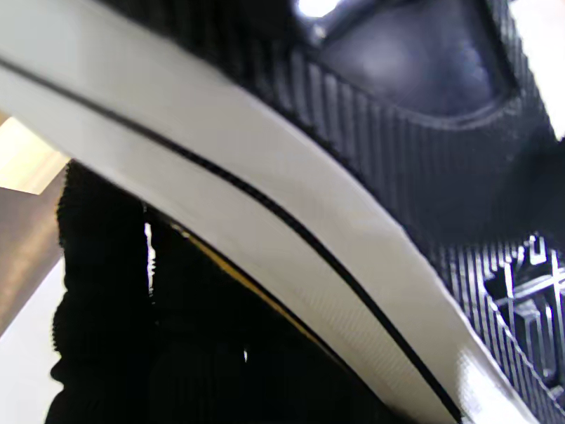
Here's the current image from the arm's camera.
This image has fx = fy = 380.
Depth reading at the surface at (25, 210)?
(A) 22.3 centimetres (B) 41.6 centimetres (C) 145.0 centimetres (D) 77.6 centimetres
B
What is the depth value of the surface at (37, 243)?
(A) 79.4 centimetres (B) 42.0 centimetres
B
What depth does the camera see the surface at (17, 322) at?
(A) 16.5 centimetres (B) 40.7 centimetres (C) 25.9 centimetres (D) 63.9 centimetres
B
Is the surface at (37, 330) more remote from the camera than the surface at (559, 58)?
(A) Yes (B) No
B
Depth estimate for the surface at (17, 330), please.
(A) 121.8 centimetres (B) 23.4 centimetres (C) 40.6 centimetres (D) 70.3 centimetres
C
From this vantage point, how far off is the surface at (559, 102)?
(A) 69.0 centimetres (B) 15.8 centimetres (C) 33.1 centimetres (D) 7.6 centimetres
A
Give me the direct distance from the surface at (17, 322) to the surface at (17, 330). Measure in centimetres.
0.8 centimetres
